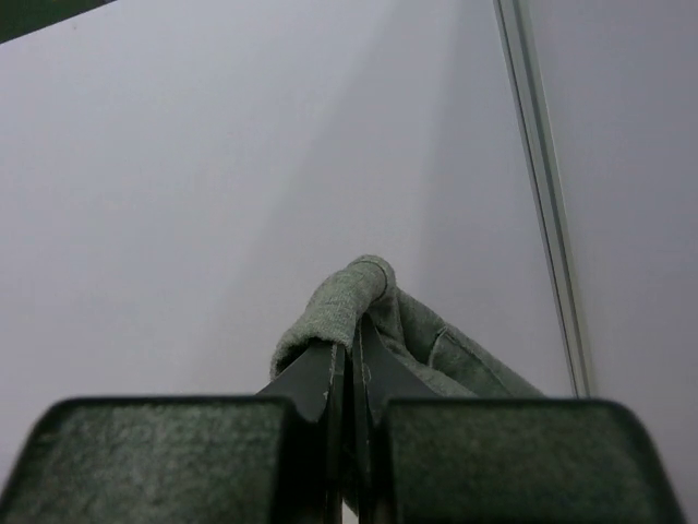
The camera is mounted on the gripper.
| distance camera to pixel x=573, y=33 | 479 mm |
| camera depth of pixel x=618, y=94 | 454 mm |
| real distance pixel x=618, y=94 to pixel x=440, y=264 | 315 mm |
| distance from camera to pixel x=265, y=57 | 529 mm |
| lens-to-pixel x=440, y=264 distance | 662 mm |
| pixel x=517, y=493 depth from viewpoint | 30 mm |
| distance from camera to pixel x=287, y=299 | 629 mm |
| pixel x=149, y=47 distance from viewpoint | 507 mm |
